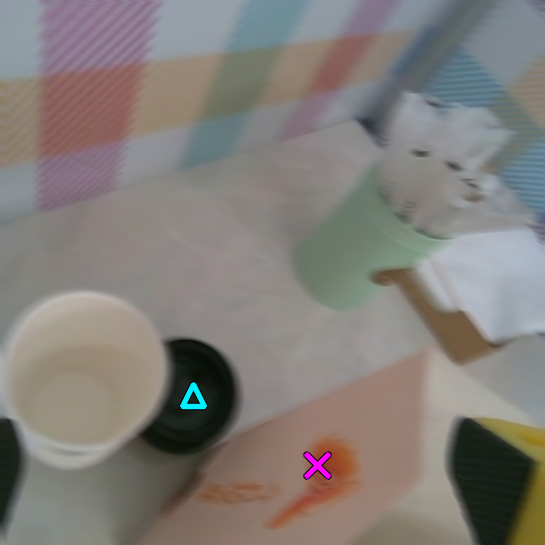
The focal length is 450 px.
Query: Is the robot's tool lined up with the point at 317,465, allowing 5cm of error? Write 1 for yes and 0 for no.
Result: 0
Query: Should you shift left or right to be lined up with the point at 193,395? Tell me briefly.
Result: left
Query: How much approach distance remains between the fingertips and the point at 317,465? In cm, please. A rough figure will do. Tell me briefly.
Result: Around 8cm forward.
